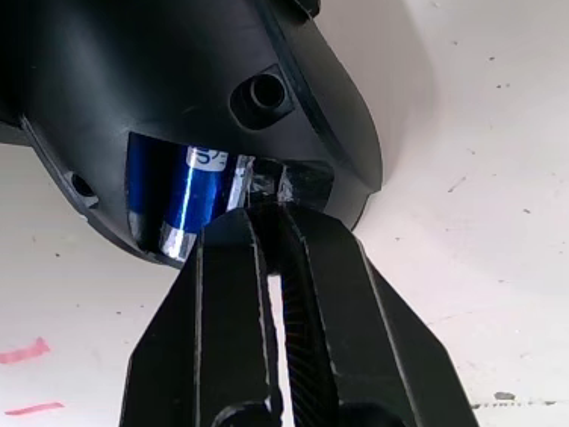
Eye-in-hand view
Question: the camera and the spot at pixel [388, 96] less than 21 centimetres apart? Yes or no?
Answer: yes

Question: Please report the distance between the lens and the spot at pixel [200, 294].
Answer: ~7.3 centimetres

Question: What's the straight distance from the spot at pixel [41, 262] over to the spot at pixel [388, 96]?
Answer: ~9.8 centimetres

Question: Please report the distance between the lens and the spot at pixel [41, 262].
Answer: ~15.2 centimetres

Question: From the camera's point of view, is the spot at pixel [194, 81] more than 22 centimetres away? Yes or no?
Answer: no

Question: Which lies at a shorter distance from the camera: the spot at pixel [427, 100] or the spot at pixel [339, 126]?
Answer: the spot at pixel [339, 126]

Question: Could you estimate how far the spot at pixel [557, 167] is from the camera?
Answer: ~11.9 centimetres

